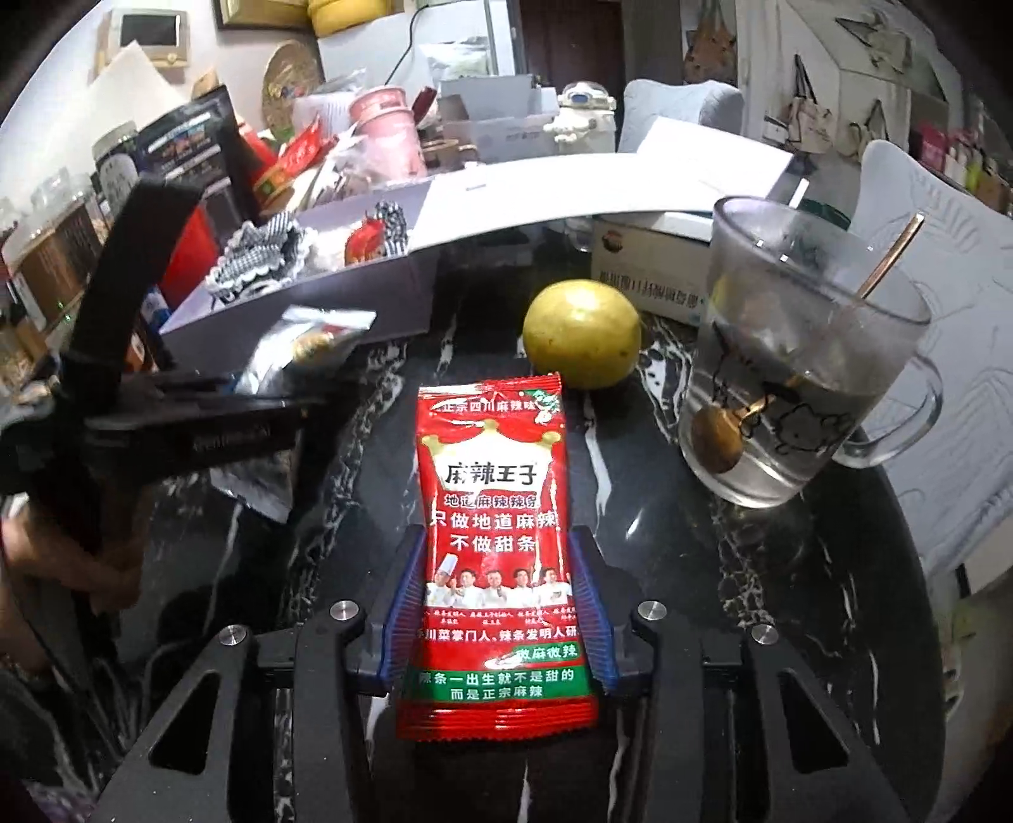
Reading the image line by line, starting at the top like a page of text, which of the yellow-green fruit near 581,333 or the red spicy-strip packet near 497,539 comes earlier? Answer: the yellow-green fruit
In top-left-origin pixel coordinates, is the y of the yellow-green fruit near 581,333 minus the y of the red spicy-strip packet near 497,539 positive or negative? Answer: negative
